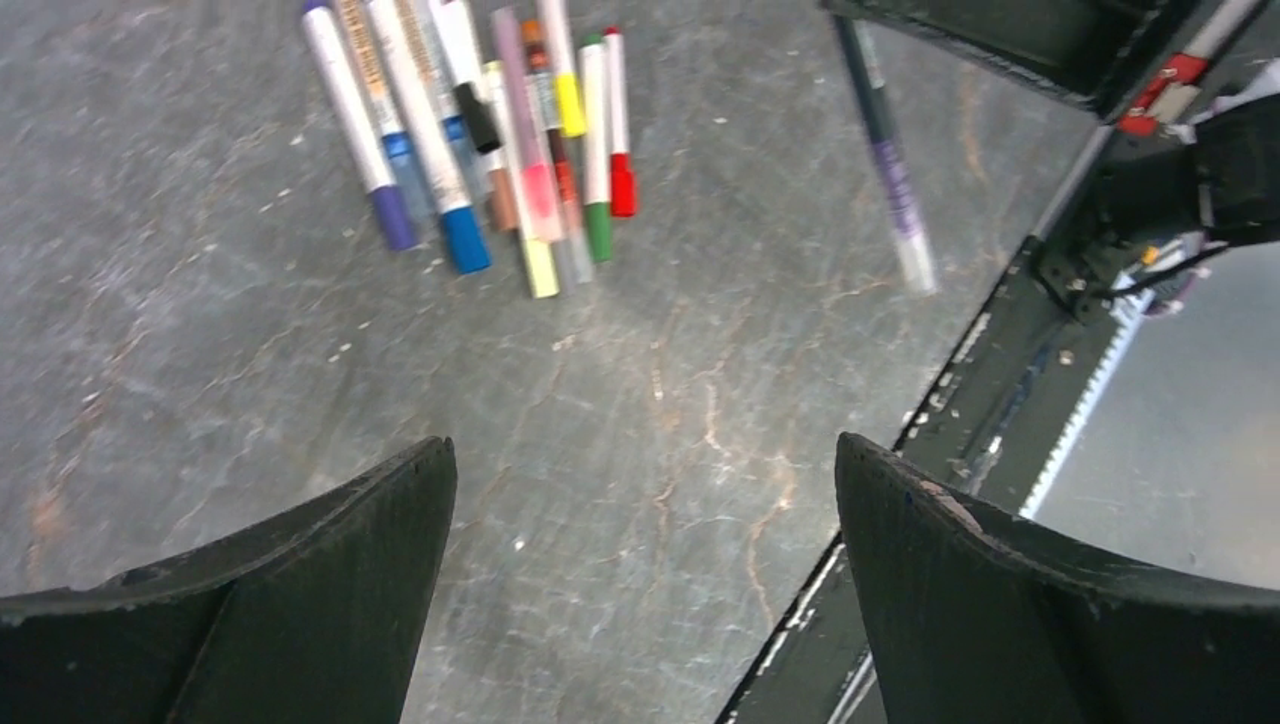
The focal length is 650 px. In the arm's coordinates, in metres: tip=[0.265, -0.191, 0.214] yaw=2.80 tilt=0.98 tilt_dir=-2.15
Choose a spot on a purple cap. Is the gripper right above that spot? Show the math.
Purple cap: pixel (388, 199)
Going straight down, the gripper lands at: (517, 420)
Offset right in the image: about -0.064 m
Offset up in the image: about 0.108 m
Image right, in the arm's axes = (cos(yaw), sin(yaw)) = (cos(2.80), sin(2.80)) = (-0.942, 0.335)
Image up, in the arm's axes = (-sin(yaw), cos(yaw)) = (-0.335, -0.942)
Move = offset right * image right + offset up * image up = -0.064 * (-0.942, 0.335) + 0.108 * (-0.335, -0.942) = (0.024, -0.123) m
Target = tip + move = (0.265, -0.191) + (0.024, -0.123) = (0.289, -0.314) m
Distance to move = sqrt(0.024^2 + (-0.123)^2) = 0.125 m
Lined up (within 0.02 m)? 0.125 >= 0.02, so no
